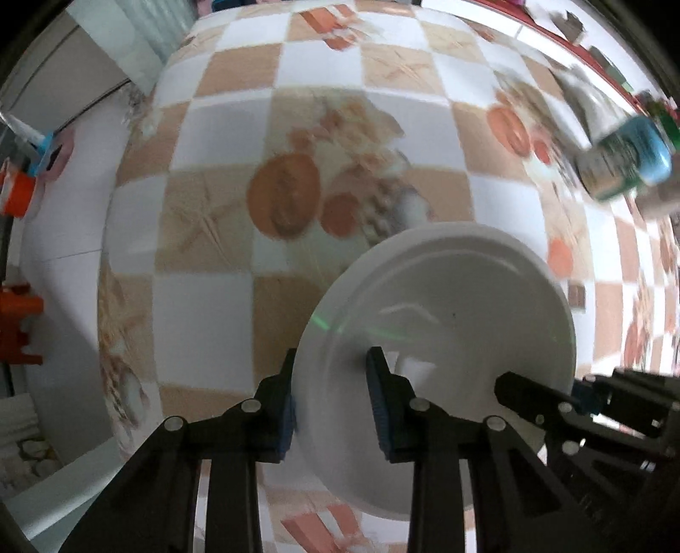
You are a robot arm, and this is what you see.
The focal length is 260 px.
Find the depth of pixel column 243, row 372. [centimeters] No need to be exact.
13 centimeters
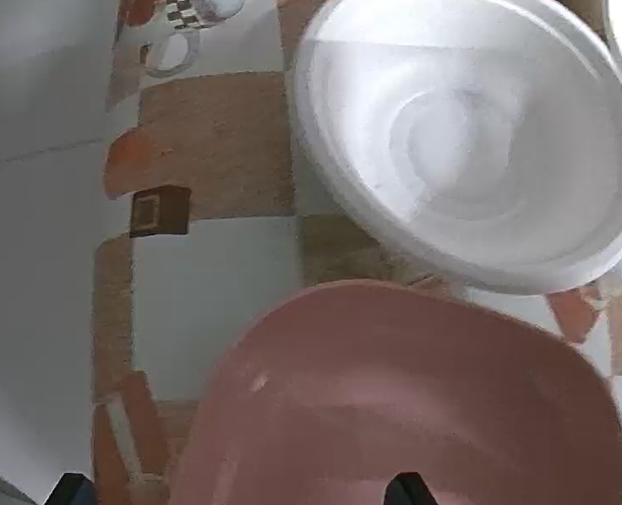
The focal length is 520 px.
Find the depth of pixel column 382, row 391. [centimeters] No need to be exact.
17 centimeters
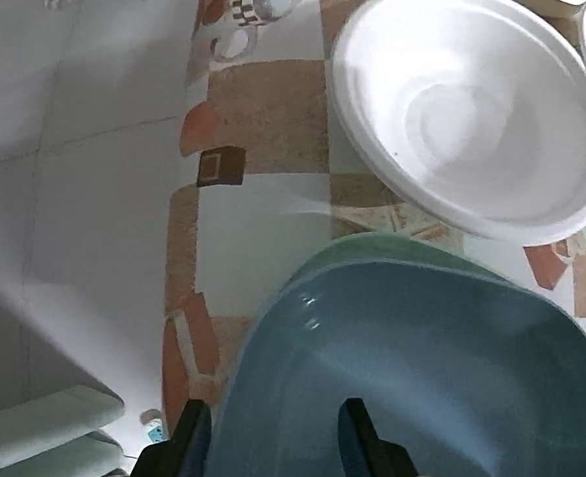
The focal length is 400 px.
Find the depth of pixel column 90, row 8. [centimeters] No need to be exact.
104 centimeters
